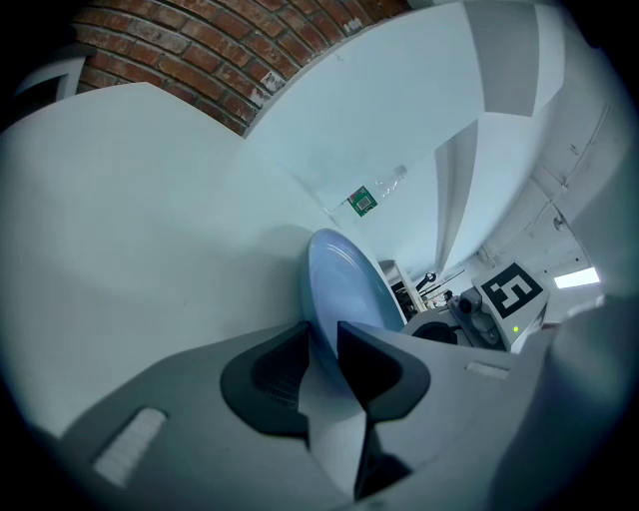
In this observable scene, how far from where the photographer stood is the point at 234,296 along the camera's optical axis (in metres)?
0.10

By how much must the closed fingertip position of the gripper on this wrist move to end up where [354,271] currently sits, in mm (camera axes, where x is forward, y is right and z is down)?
(143, 48, -20)

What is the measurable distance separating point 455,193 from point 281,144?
1.31 meters

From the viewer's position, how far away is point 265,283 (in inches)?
4.95

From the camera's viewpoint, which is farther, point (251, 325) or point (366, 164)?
point (366, 164)

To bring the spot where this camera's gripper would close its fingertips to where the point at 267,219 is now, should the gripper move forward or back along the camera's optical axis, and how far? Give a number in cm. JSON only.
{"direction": "forward", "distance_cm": 7.0}

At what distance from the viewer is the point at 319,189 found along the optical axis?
0.42 m

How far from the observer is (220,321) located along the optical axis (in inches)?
3.10

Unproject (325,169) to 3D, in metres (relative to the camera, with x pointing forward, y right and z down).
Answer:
(0.377, 0.011, -0.225)

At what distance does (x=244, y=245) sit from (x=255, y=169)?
0.17 meters

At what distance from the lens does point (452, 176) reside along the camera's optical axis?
78.2 centimetres

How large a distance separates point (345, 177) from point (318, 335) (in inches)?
16.84

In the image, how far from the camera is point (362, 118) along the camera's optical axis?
0.930ft

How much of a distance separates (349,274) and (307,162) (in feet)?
0.98

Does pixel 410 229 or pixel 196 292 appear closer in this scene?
pixel 196 292

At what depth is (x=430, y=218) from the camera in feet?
3.78

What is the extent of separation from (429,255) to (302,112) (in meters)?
2.52

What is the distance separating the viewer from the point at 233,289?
9.8cm

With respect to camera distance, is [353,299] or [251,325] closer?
[251,325]

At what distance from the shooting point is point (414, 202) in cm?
92.5

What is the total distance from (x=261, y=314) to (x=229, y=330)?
2.8 centimetres

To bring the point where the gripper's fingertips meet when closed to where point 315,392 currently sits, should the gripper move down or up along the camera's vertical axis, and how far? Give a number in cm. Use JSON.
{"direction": "down", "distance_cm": 5.8}

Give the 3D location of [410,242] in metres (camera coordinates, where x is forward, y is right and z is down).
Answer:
(1.426, 0.919, -0.106)

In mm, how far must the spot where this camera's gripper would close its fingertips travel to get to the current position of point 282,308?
45

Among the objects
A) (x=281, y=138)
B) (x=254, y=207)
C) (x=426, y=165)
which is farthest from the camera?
(x=426, y=165)

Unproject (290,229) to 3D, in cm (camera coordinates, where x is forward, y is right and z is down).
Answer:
(21.1, -4.5, -3.3)

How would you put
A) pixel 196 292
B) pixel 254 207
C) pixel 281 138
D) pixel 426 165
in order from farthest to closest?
pixel 426 165 → pixel 281 138 → pixel 254 207 → pixel 196 292
